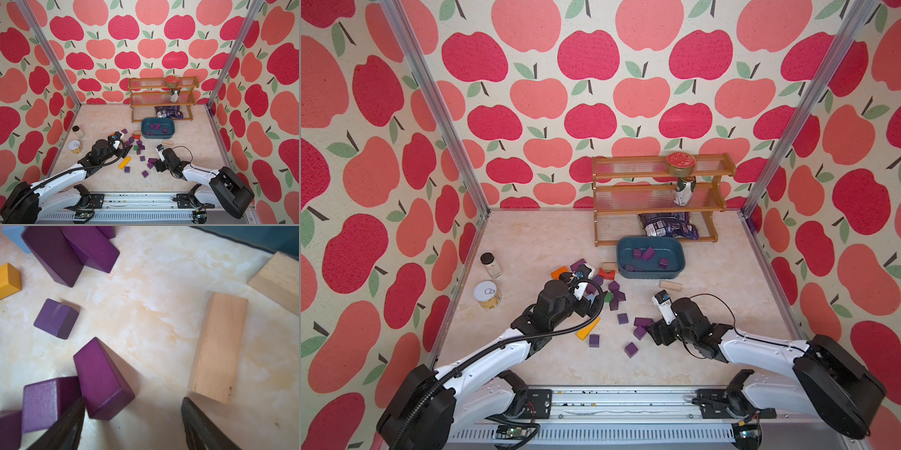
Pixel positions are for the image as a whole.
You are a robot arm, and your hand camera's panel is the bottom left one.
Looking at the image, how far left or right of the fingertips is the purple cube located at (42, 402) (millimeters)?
63 millimeters to the left.
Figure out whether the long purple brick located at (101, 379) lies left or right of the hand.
Left.
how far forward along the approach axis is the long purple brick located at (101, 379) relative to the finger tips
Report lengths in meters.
0.007 meters.
